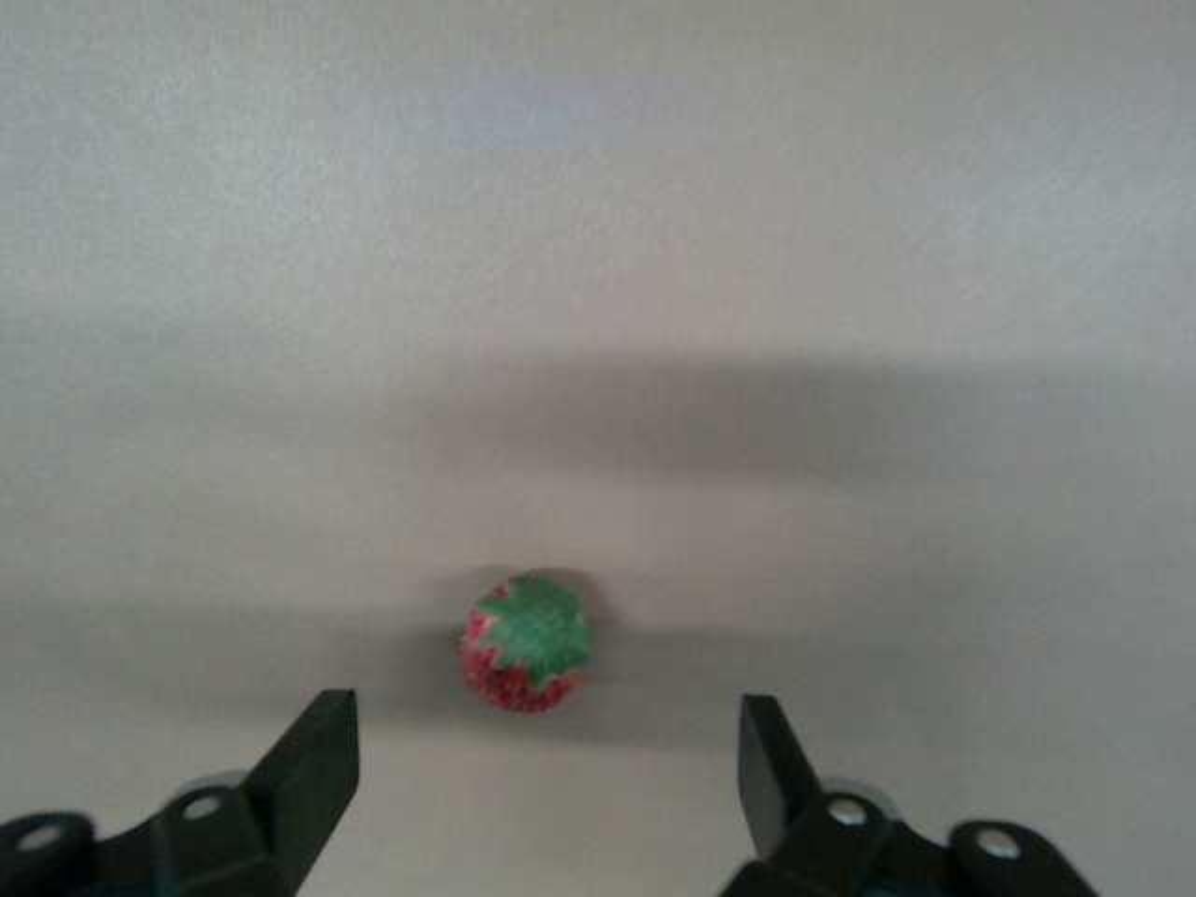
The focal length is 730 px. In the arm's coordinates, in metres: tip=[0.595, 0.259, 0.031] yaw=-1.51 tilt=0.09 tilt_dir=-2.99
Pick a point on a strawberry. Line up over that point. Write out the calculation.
Strawberry: pixel (526, 645)
Going straight down, the gripper lands at: (557, 690)
Gap right in the picture ≈ -0.007 m
Gap up in the picture ≈ 0.013 m
Picture right, in the arm's axes = (cos(yaw), sin(yaw)) = (cos(-1.51), sin(-1.51)) = (0.061, -0.998)
Picture up, in the arm's axes = (-sin(yaw), cos(yaw)) = (0.998, 0.061)
Move = gap right * picture right + gap up * picture up = -0.007 * (0.061, -0.998) + 0.013 * (0.998, 0.061) = (0.013, 0.008) m
Target = tip + move = (0.595, 0.259) + (0.013, 0.008) = (0.608, 0.267) m
Length of the move = sqrt(0.013^2 + 0.008^2) = 0.015 m
Lined up before the move (within 0.02 m)? 0.015 < 0.02, so yes
